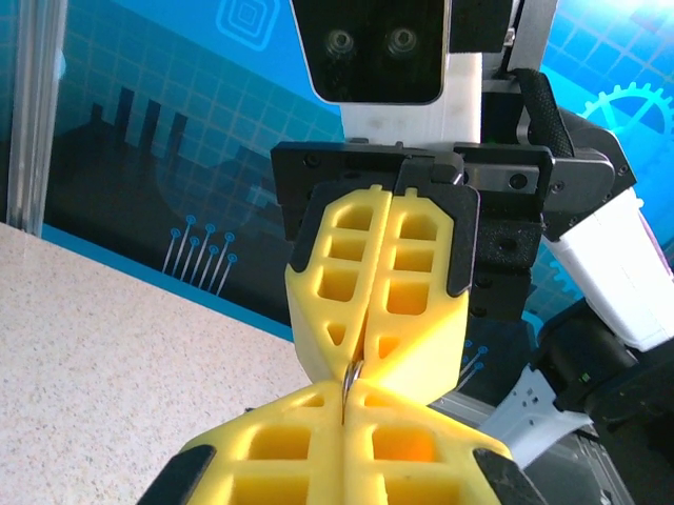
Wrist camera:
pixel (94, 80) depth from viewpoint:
61.5 centimetres
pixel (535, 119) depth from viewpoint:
20.3 centimetres
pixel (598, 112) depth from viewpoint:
58.0 centimetres
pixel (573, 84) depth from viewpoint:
56.5 centimetres
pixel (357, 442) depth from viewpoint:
6.5 centimetres
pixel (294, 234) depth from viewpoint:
17.5 centimetres
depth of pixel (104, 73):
60.9 centimetres
